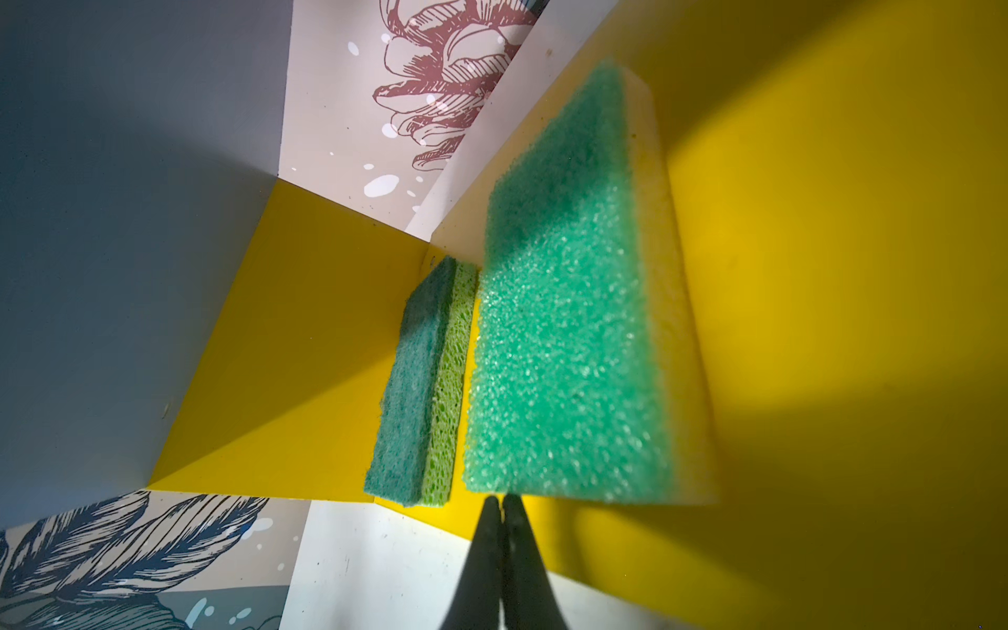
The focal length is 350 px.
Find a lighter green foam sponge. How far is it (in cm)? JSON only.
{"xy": [589, 414], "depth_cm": 7.6}
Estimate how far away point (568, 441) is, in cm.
7.9
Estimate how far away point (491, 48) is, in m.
0.33
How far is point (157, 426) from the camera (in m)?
0.18
